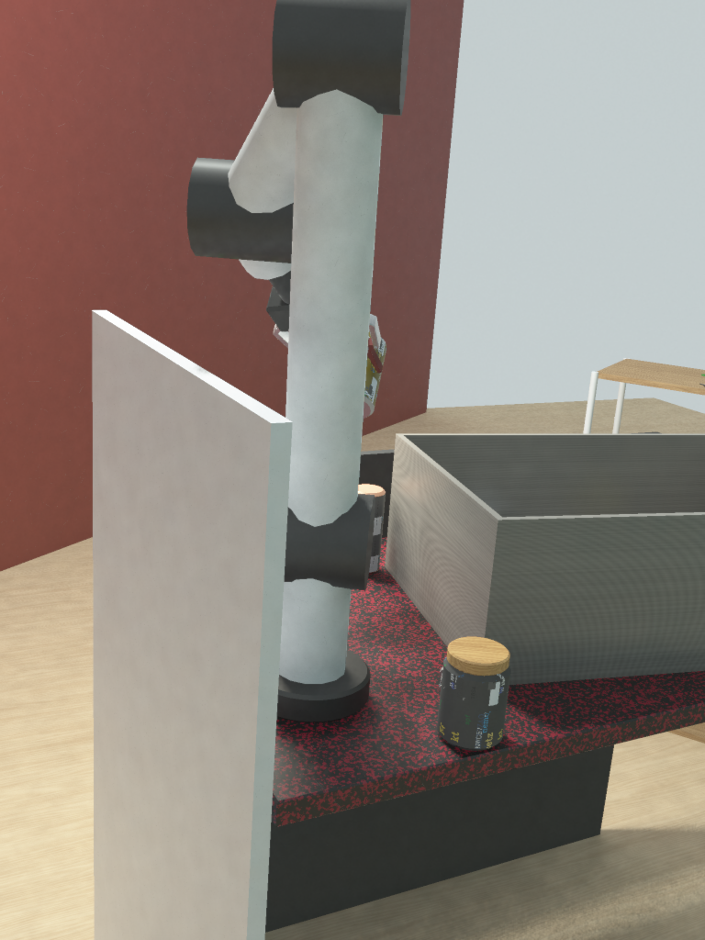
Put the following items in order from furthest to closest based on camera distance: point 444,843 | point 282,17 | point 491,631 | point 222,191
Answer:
1. point 444,843
2. point 491,631
3. point 222,191
4. point 282,17

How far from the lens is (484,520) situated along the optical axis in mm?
1237

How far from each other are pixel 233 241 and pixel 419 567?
57.3cm

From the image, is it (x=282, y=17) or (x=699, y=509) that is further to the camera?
(x=699, y=509)

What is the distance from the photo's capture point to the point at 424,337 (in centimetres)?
622.3

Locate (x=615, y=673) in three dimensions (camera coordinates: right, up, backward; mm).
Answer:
(339, -262, -1308)

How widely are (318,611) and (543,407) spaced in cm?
591.4

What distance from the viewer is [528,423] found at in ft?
20.86

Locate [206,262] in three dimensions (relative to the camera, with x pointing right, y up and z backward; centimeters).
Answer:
(-61.0, 86.2, -422.2)

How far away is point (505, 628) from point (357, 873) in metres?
1.02

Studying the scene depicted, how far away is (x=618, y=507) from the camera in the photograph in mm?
1700

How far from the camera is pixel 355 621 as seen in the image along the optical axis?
1420 millimetres

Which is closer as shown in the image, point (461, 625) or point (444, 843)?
point (461, 625)

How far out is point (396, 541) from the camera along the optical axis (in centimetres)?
156.9

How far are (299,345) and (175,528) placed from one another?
0.854ft

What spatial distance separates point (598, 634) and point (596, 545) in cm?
12.3

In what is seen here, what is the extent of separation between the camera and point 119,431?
52.73 inches

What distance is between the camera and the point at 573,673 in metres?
1.29

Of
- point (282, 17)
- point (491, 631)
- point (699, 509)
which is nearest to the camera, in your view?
point (282, 17)

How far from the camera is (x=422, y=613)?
1455 mm

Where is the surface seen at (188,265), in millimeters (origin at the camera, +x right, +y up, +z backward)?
(-667, 831, -4127)

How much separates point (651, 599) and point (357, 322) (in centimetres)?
55.2
